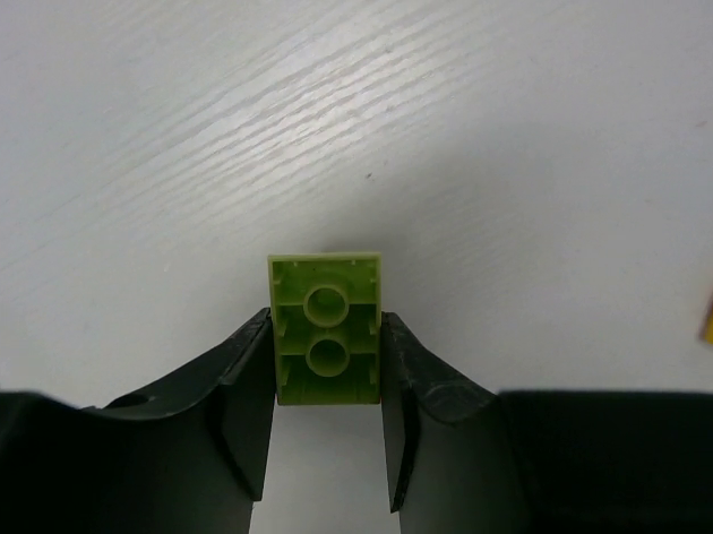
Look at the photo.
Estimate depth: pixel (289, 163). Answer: about 17.6 centimeters
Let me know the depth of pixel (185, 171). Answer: about 17.5 centimeters
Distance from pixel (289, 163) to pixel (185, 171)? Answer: about 4.2 centimeters
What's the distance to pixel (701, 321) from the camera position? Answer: about 19.2 centimeters
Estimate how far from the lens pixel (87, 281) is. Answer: about 18.3 centimeters
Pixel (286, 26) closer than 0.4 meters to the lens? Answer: yes
